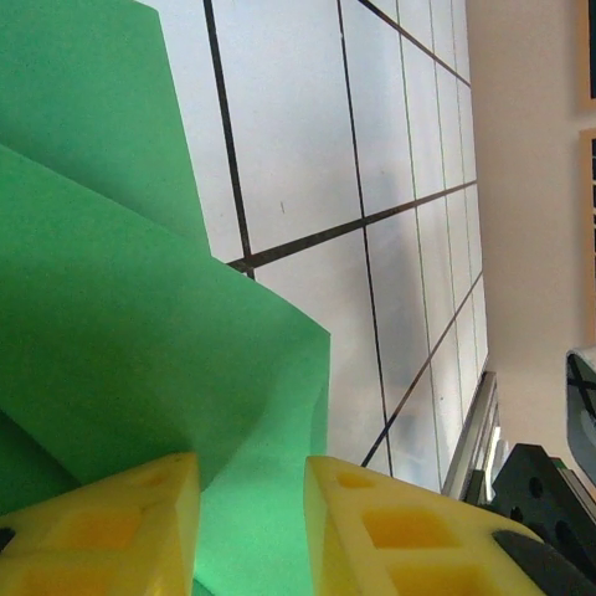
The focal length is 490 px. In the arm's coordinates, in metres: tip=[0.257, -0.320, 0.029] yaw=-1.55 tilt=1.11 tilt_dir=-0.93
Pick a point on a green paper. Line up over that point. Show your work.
Green paper: at (128, 350)
Spot straight below the gripper: (219, 474)
Error right in the image ≈ -0.022 m
Error up in the image ≈ 0.024 m
Image right, in the arm's axes = (cos(yaw), sin(yaw)) = (cos(-1.55), sin(-1.55)) = (0.021, -1.000)
Image up, in the arm's axes = (-sin(yaw), cos(yaw)) = (1.000, 0.021)
Move = error right × image right + error up × image up = -0.022 × (0.021, -1.000) + 0.024 × (1.000, 0.021) = (0.024, 0.023) m
Target = tip + move = (0.257, -0.320) + (0.024, 0.023) = (0.281, -0.297) m
Distance to move = √(0.024² + 0.023²) = 0.033 m
Already lined up (within 0.02 m)? 0.033 ≥ 0.02, so no
